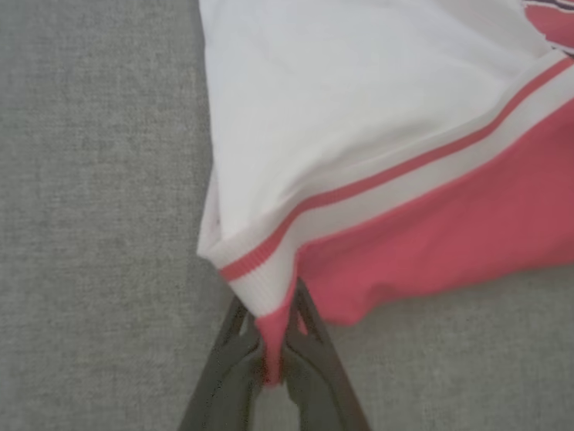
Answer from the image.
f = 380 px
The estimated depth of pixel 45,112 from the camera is 11.4 centimeters.
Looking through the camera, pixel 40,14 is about 12.4 centimeters away.
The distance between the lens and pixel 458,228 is 12.5 centimeters.
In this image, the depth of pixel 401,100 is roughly 12.3 centimeters.
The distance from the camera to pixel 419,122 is 12.1 centimeters.
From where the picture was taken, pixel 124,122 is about 11.8 centimeters away.
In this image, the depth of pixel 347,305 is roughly 11.0 centimeters.
